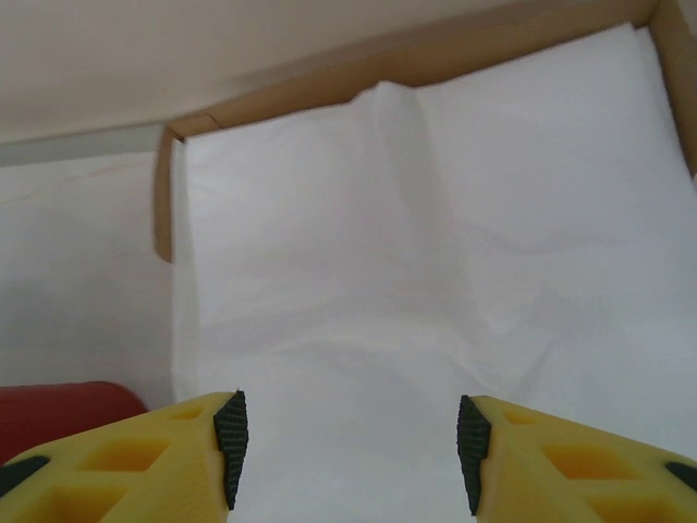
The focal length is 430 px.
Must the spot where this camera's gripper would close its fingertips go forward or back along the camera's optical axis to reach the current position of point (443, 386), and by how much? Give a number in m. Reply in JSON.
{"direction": "forward", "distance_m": 0.055}

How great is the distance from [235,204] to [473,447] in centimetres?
14.0

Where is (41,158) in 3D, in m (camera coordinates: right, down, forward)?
(-0.207, -0.070, 0.288)

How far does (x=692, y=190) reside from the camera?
14.8 cm

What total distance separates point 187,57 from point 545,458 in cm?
24.1

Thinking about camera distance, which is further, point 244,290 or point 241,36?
point 241,36

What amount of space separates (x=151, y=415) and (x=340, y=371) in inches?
3.47

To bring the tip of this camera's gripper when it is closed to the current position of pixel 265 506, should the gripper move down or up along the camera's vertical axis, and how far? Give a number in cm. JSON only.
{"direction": "down", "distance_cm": 5.4}

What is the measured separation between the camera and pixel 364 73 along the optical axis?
0.18 meters

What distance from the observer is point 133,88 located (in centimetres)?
25.2

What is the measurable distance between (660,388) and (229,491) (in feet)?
0.44

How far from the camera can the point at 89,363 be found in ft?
0.78

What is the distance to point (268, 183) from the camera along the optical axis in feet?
0.61

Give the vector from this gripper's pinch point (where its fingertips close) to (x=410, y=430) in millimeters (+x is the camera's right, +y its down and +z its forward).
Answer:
(21, 25, 54)

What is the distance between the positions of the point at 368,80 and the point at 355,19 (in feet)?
0.12

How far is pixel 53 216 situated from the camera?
0.27 metres

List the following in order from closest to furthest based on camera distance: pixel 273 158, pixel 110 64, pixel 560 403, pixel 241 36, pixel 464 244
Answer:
pixel 560 403, pixel 464 244, pixel 273 158, pixel 241 36, pixel 110 64

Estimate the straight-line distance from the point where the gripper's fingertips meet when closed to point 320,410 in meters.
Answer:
0.07

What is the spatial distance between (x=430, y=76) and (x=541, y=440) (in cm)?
15.9

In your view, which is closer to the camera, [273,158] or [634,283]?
[634,283]

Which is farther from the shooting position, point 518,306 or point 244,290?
point 244,290

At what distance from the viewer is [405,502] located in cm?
14.2

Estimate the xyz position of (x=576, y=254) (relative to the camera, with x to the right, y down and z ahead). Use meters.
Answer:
(0.082, -0.003, 0.151)

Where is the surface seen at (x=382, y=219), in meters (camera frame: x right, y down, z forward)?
(0.014, -0.016, 0.168)

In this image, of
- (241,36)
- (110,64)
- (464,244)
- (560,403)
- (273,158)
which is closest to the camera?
(560,403)

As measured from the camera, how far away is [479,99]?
17.5 centimetres

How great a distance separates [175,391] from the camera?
17.3 centimetres
